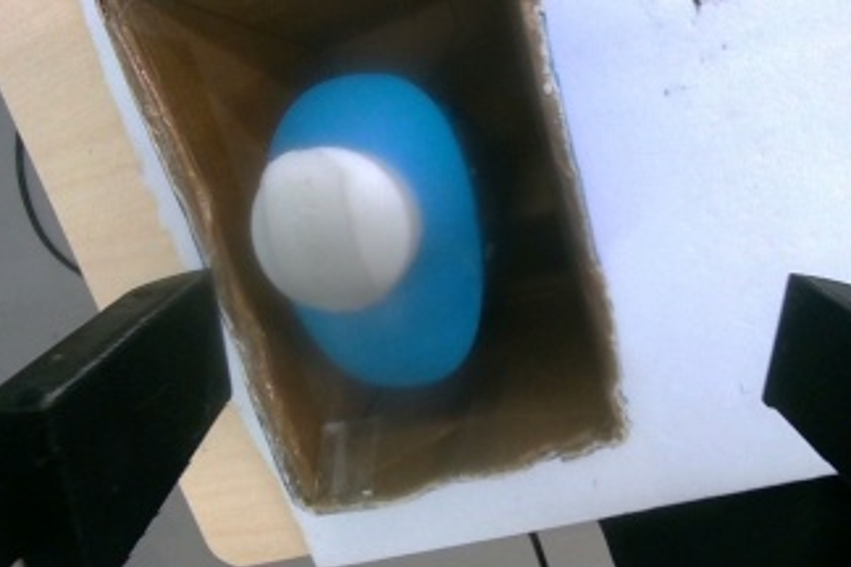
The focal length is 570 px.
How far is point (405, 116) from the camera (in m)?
0.13
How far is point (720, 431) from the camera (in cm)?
30.7
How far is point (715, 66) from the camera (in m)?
0.27
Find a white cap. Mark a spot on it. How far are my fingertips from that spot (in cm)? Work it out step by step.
Where the fingertips would meet: pixel (487, 311), depth ≈ 11.4 cm
White cap: pixel (334, 227), depth ≈ 10.5 cm
Ahead = object depth − fingertip depth = 10.5 − 11.4 = -0.9 cm
Right of the fingertips ≈ -2.9 cm
Down from the fingertips ≈ -1.6 cm
Total distance = √(ahead² + right² + down²) = √((-0.9)² + (-2.9)² + (-1.6)²) = 3.4 cm
